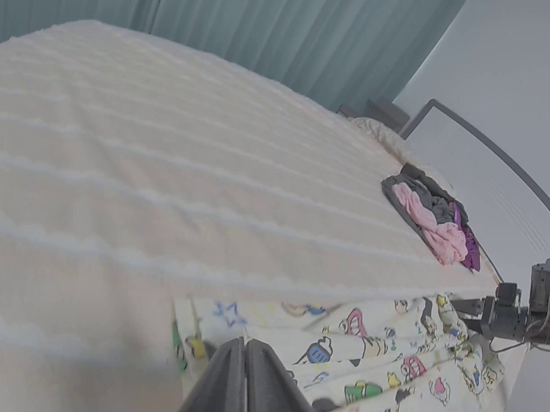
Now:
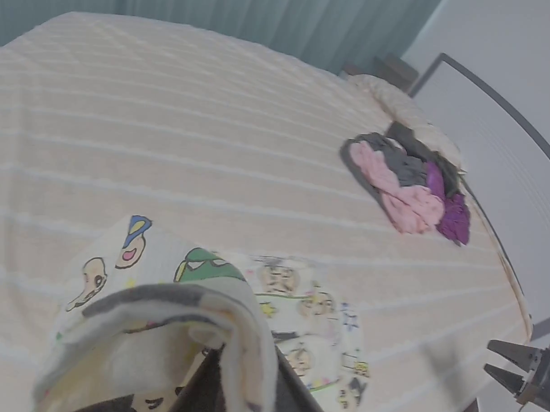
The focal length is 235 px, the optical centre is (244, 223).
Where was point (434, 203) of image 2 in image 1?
[461, 237]
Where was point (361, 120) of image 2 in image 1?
[380, 161]
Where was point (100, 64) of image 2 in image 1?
[151, 75]
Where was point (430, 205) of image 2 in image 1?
[460, 239]
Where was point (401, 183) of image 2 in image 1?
[437, 221]
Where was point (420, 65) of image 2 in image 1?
[411, 110]
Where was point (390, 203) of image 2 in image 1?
[432, 239]
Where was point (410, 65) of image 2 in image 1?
[402, 109]
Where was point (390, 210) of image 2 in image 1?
[433, 245]
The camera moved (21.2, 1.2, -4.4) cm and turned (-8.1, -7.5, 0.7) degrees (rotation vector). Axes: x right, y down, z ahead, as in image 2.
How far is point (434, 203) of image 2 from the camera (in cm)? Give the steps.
In image 1: (461, 237)
Lens distortion: too large to triangulate
Depth by eye ≈ 47.5 cm
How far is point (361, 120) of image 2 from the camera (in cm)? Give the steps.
In image 1: (380, 161)
Lens distortion: too large to triangulate
Depth by eye ≈ 76.6 cm
